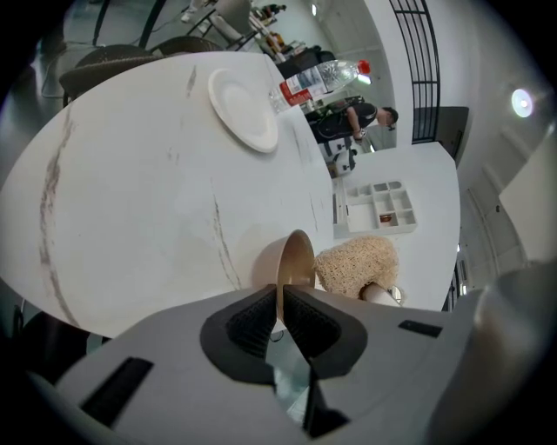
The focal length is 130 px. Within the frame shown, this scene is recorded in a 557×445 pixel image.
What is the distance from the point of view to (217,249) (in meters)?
0.117

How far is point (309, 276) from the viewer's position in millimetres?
191

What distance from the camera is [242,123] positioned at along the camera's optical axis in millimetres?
160

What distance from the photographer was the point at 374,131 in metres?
3.537

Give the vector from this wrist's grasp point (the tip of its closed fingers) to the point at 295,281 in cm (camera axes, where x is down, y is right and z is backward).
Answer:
(3.9, 1.6, -7.9)

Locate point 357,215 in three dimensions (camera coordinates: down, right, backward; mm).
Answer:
(-107, 1458, -2267)

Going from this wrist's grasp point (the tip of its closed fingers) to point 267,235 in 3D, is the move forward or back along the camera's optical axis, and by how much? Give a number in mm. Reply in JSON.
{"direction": "forward", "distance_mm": 76}

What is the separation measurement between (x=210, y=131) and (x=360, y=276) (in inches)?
8.79

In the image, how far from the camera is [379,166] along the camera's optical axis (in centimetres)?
242.1

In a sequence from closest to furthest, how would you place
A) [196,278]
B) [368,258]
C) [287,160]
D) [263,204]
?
[196,278], [368,258], [263,204], [287,160]

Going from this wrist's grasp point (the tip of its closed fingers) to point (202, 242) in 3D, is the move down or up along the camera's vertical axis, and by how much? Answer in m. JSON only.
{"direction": "up", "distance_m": 0.034}

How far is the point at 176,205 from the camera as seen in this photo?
3.53 inches

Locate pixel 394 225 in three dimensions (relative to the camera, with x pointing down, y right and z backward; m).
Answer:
(0.080, 1.930, -1.797)

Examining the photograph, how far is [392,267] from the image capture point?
0.113 m

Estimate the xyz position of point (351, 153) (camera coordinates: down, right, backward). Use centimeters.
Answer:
(-142.1, 149.8, -238.8)

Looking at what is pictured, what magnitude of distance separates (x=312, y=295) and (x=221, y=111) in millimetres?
209

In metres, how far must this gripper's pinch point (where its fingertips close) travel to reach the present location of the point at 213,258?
0.072

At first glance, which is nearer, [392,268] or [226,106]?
[392,268]

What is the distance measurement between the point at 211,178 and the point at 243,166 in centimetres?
5.2

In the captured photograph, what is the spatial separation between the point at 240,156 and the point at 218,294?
16.0 centimetres

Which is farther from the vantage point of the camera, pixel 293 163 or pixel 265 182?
pixel 293 163

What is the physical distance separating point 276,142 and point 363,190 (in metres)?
2.755

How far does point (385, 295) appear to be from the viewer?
0.104 metres

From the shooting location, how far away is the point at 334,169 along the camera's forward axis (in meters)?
2.409

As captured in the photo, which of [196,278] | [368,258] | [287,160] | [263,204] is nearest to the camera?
[196,278]

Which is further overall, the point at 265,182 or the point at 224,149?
the point at 265,182

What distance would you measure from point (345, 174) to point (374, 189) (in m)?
0.789
